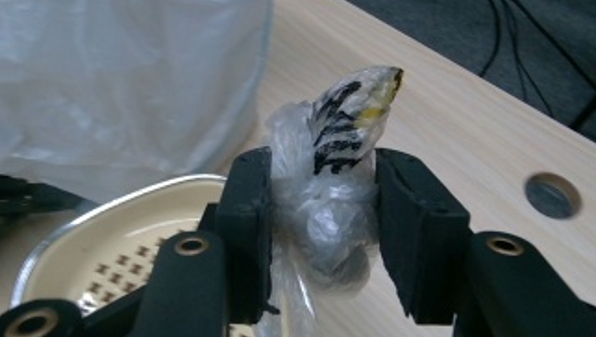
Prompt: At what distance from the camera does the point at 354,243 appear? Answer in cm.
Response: 9.9 centimetres.

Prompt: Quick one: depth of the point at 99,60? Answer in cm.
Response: 20.3 centimetres.

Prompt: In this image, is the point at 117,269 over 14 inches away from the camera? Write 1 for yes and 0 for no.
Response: 0

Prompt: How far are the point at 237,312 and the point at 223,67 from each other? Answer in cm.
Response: 20.5 centimetres.

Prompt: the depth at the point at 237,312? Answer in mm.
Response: 83 millimetres.

